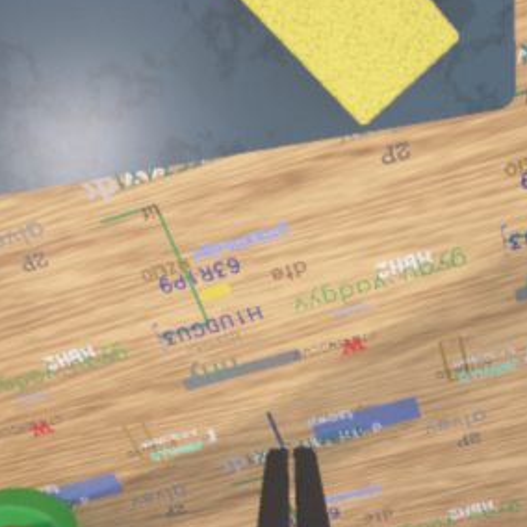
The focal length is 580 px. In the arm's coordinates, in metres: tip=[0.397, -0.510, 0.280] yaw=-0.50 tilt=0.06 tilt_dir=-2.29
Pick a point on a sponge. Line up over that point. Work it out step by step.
Sponge: pixel (342, 2)
Going straight down, the gripper lands at: (285, 100)
Offset right in the picture ≈ 0.032 m
Offset up in the picture ≈ 0.058 m
Picture right, in the arm's axes = (cos(yaw), sin(yaw)) = (cos(-0.50), sin(-0.50)) = (0.878, -0.479)
Picture up, in the arm's axes = (-sin(yaw), cos(yaw)) = (0.479, 0.878)
Move = offset right × picture right + offset up × picture up = 0.032 × (0.878, -0.479) + 0.058 × (0.479, 0.878) = (0.056, 0.036) m
New position = tip + move = (0.397, -0.510) + (0.056, 0.036) = (0.453, -0.474) m
Length of the move = √(0.056² + 0.036²) = 0.067 m
Lined up before moving (within 0.02 m)? 0.067 ≥ 0.02, so no
